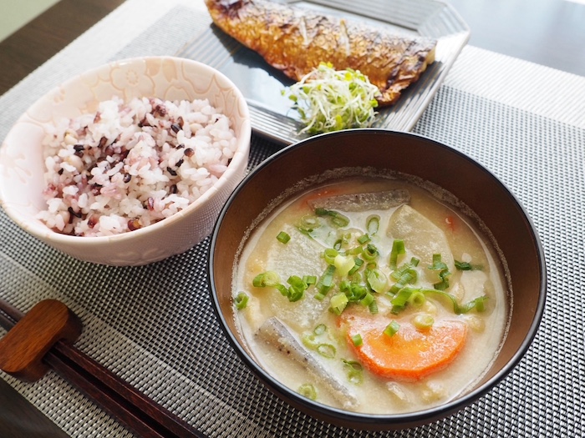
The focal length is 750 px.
Looking at the picture, what's the actual width of the soup bowl located at (401, 163)? Give it in inches. Tell me briefly.
That'd be about 4.8 inches.
How far would I have to move to get from the soup bowl located at (401, 163) to the miso soup located at (373, 297) in a straight line? Give it in inches. Tell me briefly.
I get 2.3 inches.
Check whether the width of the miso soup is under 1.7 inches. Write 1 for yes and 0 for no.
0
What depth does the camera see the carrot slice located at (405, 346) at? Give it in inches. Tell me briefly.
It's roughly 10.1 inches from the lens.
